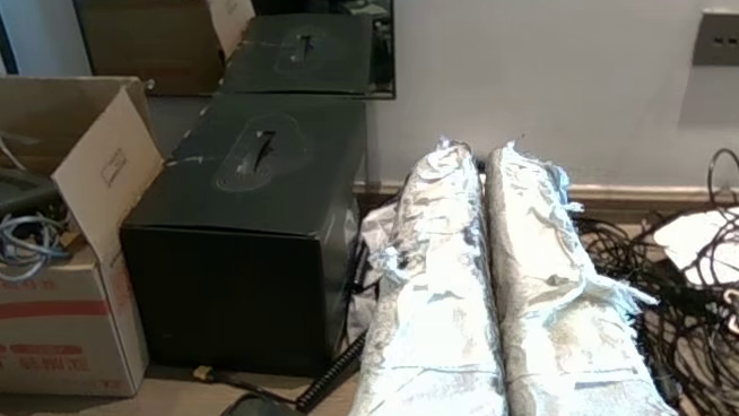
- Distance of the surface at (305, 192) from the lens?
- 96.8 centimetres
- Give the depth of the surface at (605, 5) relative to the camera.
- 110.7 centimetres
- Please report the distance between the lens and the surface at (238, 237).
- 90.2 centimetres
